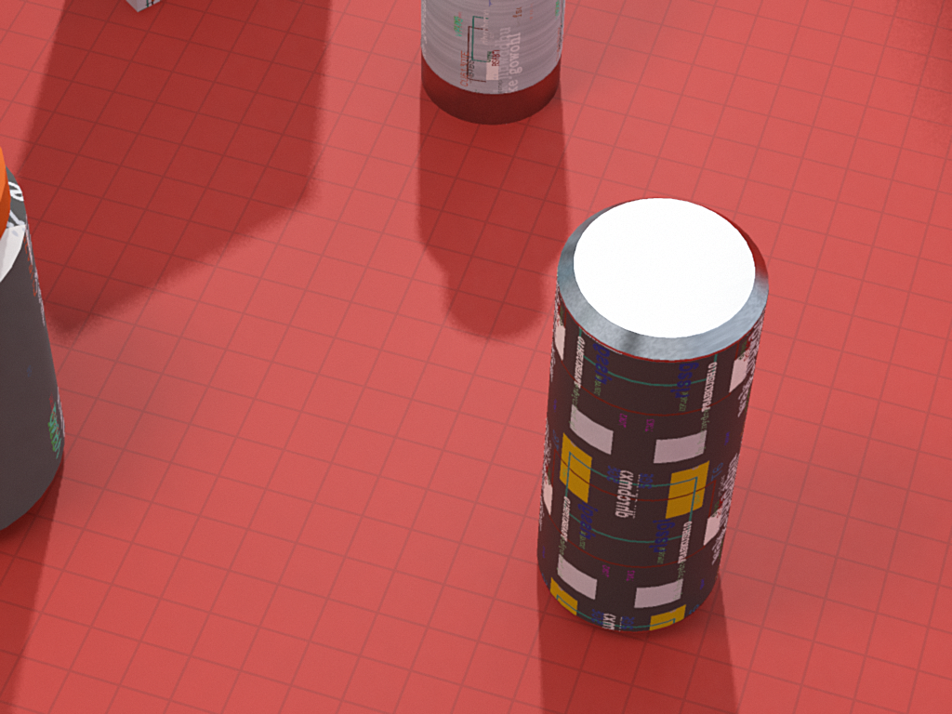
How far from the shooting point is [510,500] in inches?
29.12

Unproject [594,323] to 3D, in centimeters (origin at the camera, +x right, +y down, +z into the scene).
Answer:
(2.9, -0.8, 61.2)

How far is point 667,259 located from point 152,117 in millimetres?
267

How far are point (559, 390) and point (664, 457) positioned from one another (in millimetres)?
32

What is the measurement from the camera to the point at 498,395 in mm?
764

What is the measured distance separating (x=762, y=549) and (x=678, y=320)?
0.14 meters

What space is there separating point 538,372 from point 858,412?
0.10 meters

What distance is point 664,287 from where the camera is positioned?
617mm

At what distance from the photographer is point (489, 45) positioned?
80.4 cm

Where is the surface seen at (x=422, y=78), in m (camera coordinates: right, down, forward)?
(-0.018, -0.094, 0.842)

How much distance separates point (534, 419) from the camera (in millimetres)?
758

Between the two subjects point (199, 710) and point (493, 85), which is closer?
point (199, 710)

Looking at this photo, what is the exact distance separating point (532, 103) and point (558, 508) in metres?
0.20

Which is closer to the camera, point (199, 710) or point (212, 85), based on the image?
point (199, 710)

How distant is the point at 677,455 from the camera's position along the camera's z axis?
0.64m

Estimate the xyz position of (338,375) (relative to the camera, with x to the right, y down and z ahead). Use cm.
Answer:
(-4.2, 0.6, 76.7)

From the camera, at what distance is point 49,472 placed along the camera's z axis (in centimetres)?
72.9

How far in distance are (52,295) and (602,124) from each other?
0.630ft

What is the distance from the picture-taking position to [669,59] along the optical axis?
2.803 ft

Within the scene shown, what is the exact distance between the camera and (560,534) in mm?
688

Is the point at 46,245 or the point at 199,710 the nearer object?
the point at 199,710
